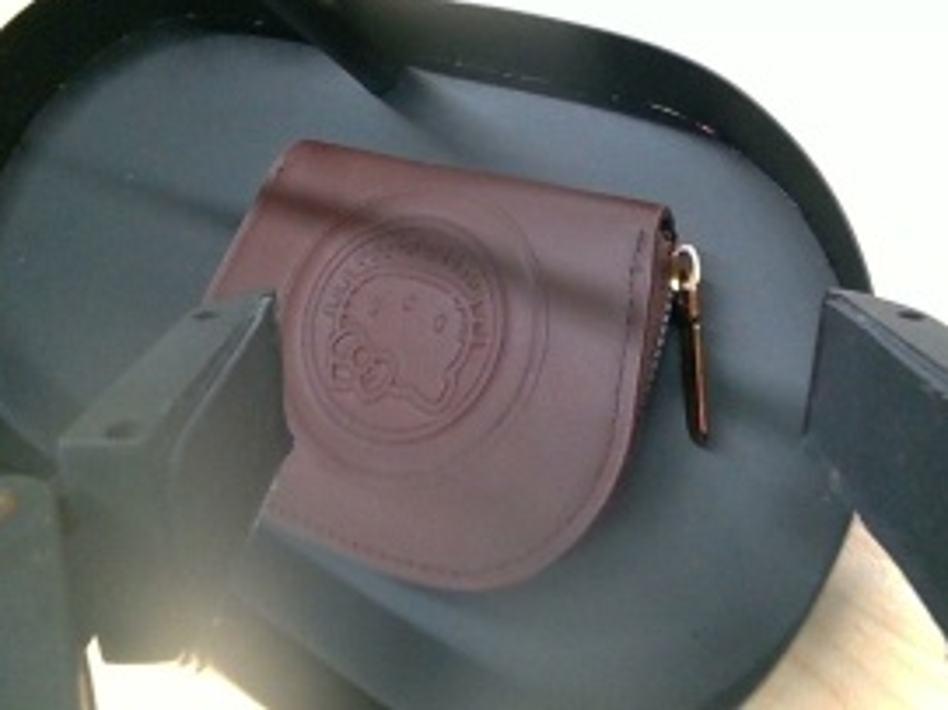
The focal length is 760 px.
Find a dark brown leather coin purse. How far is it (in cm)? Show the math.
Location: (480, 292)
Edges: (404, 576), (477, 174)
Size in the image = sqrt((477 - 404)^2 + (576 - 174)^2) = 409 px
True size ≈ 8.3 cm
Depth = focal length * true size / size in the image = 760 * 8.3 / 409 = 15.4 cm
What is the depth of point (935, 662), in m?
0.13
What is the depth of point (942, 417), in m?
0.07
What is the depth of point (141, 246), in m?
0.24
